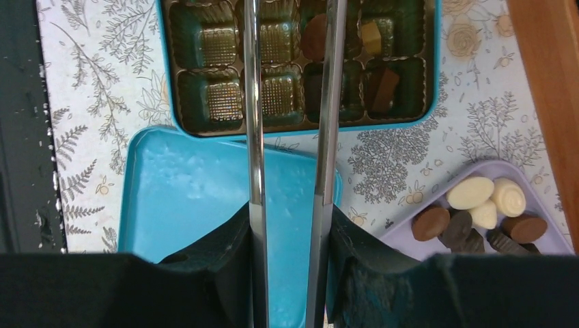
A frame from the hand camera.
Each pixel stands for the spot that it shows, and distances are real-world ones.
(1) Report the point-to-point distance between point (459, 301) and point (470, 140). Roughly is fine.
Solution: Approximately 28 centimetres.
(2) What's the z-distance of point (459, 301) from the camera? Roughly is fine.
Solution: Maybe 3 centimetres.
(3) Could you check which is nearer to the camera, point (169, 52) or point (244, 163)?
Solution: Pretty sure it's point (169, 52).
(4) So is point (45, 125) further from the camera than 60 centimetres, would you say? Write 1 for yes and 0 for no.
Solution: 0
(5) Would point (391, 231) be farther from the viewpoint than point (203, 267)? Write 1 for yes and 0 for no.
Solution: 1
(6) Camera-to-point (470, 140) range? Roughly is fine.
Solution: 27 centimetres from the camera.
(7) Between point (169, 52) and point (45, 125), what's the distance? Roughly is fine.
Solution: Around 14 centimetres.
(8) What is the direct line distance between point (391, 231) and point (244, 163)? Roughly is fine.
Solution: My estimate is 14 centimetres.
